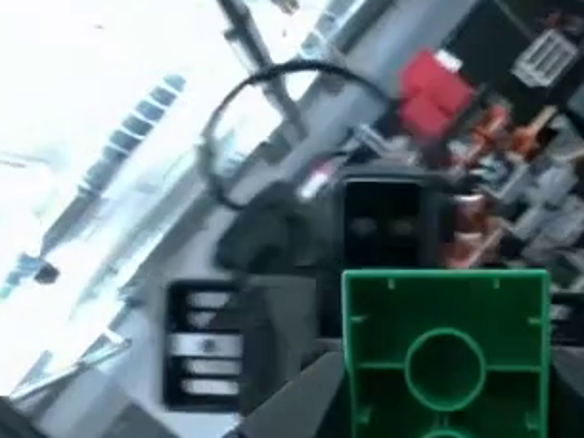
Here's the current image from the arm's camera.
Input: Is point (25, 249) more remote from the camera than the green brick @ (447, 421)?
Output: Yep
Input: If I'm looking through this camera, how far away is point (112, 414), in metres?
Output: 4.806 metres or so.
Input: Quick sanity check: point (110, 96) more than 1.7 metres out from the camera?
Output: Yep
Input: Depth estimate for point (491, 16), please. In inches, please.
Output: Looks like 174.1 inches.
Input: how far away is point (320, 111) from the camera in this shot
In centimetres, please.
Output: About 487.4 centimetres.
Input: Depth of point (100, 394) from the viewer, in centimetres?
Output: Estimated at 488.3 centimetres.
